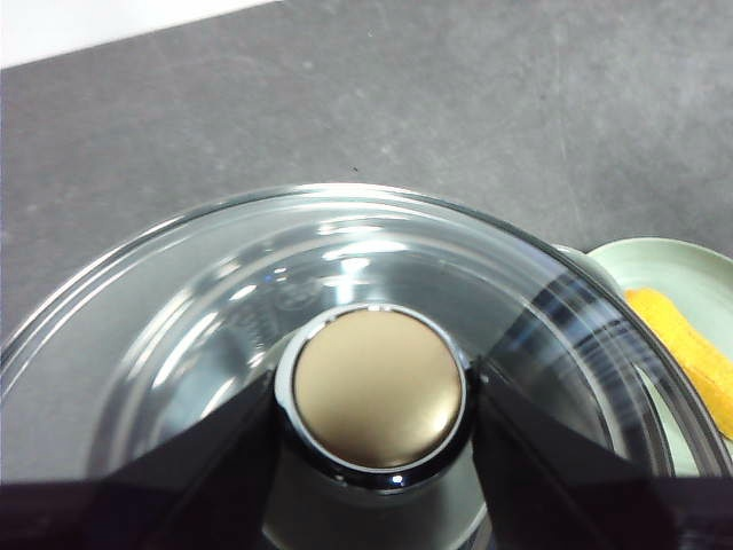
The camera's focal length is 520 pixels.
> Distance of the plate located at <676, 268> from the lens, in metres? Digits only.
0.441
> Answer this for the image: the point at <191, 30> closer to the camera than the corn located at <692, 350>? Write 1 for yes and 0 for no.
0
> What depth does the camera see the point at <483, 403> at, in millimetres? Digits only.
107
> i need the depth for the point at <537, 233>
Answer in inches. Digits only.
18.4
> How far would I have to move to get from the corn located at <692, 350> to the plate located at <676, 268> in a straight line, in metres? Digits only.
0.094
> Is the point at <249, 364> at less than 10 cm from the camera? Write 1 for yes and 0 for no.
0
